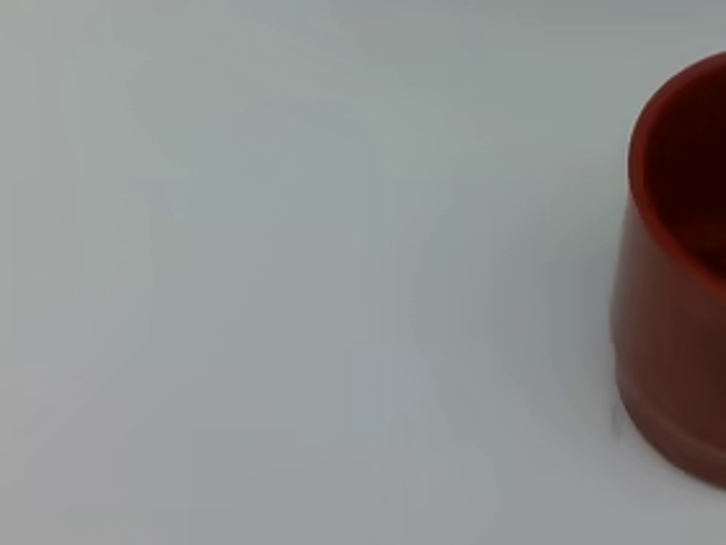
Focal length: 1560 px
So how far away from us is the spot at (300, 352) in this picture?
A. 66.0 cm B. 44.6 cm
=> B.
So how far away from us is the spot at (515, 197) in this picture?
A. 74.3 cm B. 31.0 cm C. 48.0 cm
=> C.
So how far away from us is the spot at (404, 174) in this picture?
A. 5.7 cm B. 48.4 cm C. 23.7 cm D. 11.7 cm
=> B.
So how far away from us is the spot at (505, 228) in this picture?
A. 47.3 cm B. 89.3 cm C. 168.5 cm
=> A.
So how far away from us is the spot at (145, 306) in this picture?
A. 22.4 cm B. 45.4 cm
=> B.
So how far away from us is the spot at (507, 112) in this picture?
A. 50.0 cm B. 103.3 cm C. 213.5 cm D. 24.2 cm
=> A.
